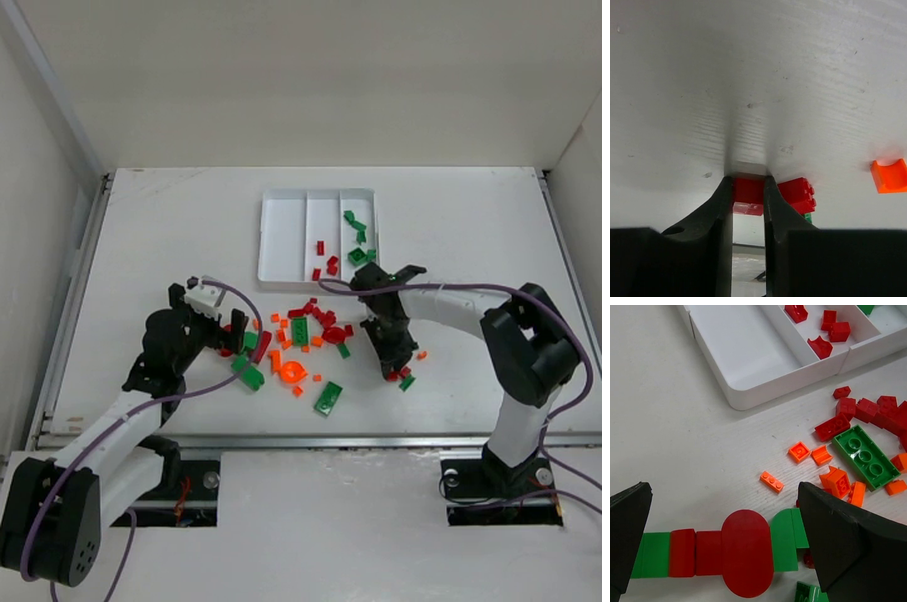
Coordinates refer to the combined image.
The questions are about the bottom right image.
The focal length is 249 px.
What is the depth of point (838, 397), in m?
0.280
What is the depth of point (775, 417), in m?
0.277
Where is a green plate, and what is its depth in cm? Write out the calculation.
Position in the image: (865, 457)
Edge pixels: (845, 432), (886, 483)
Size in the image = √((886 − 845)² + (483 − 432)²) = 65 px
True size ≈ 6.3 cm
Depth = focal length × true size / size in the image = 249 × 6.3 / 65 = 24.1 cm
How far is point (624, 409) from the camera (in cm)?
29.1
